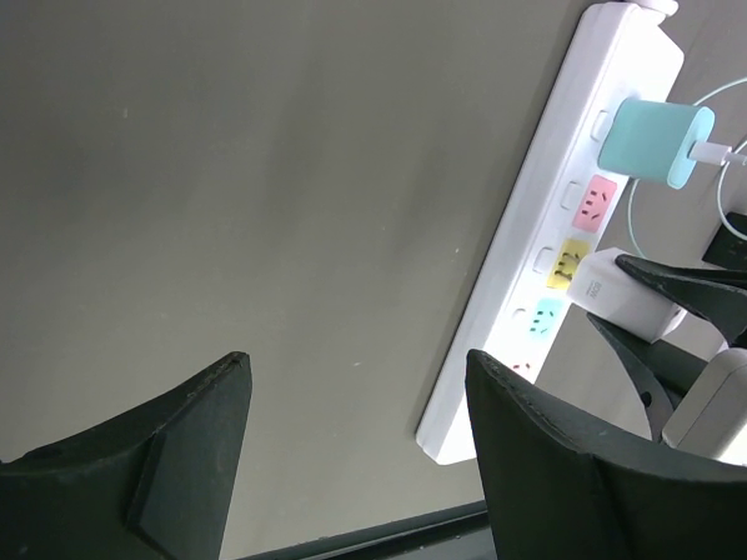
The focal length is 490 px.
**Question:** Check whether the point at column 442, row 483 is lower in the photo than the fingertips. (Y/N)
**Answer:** Y.

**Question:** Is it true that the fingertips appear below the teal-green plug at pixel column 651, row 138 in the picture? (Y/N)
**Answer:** Y.

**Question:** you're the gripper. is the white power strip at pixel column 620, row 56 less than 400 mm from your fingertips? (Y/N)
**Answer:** Y

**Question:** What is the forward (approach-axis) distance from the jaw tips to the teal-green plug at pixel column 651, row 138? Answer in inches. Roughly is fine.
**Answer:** Looks like 6 in.

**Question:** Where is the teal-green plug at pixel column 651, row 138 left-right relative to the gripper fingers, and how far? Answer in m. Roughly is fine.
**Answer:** 0.16 m right, approximately.

